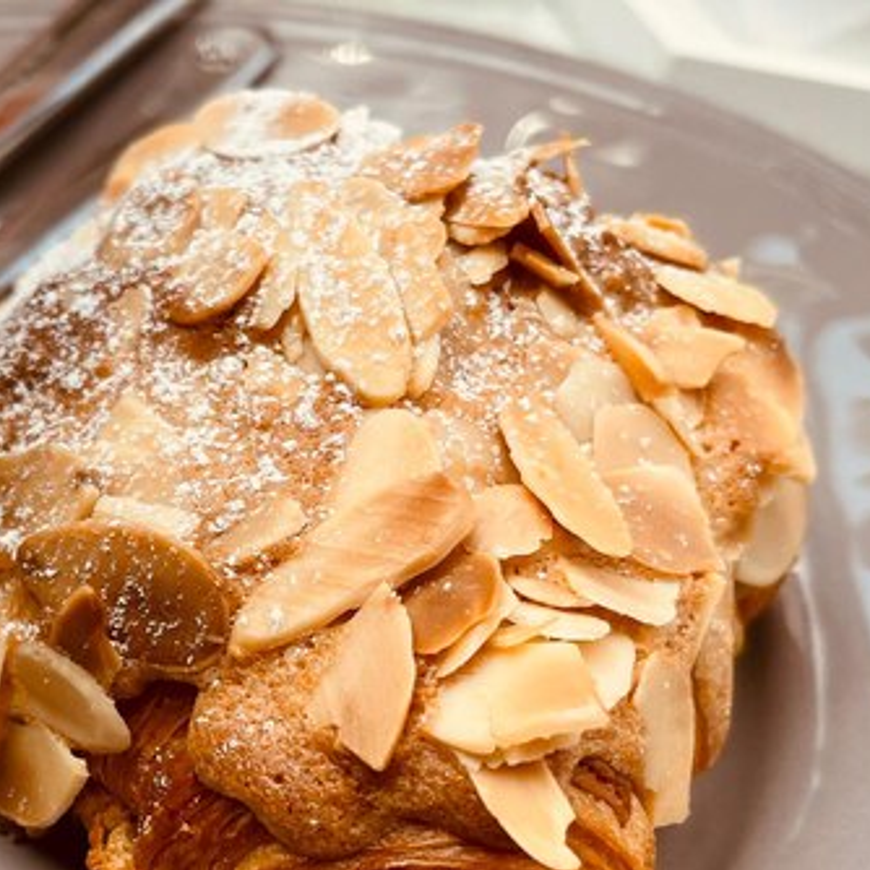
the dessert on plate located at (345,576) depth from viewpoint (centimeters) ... 25.2
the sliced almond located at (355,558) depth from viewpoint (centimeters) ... 25.2
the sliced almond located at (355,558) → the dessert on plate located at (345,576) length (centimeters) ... 0.2
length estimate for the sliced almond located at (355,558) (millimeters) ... 25
